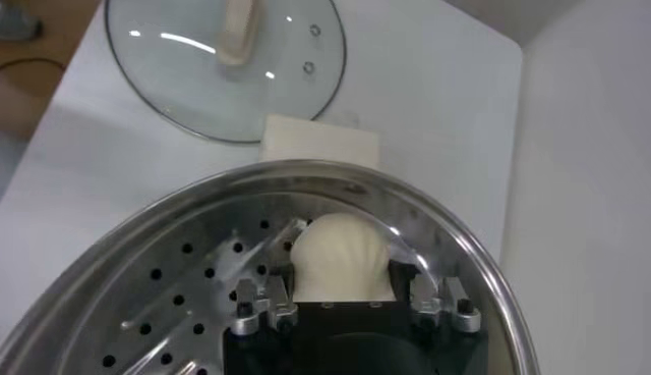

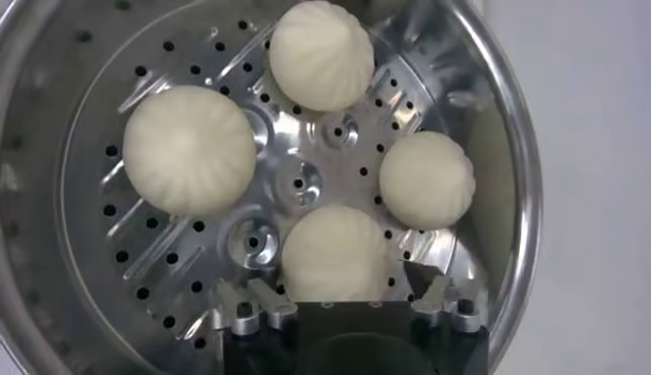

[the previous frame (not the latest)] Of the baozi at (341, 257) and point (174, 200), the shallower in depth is point (174, 200).
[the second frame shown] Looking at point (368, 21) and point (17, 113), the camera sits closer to point (17, 113).
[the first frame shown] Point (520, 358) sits 21.6 cm from the camera.
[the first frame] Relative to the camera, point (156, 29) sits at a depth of 39.1 cm.
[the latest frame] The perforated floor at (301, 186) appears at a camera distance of 24.3 cm.
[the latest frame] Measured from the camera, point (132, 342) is 19.2 cm away.
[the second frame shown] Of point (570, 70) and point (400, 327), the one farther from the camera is point (570, 70).
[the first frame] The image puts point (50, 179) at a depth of 33.6 cm.
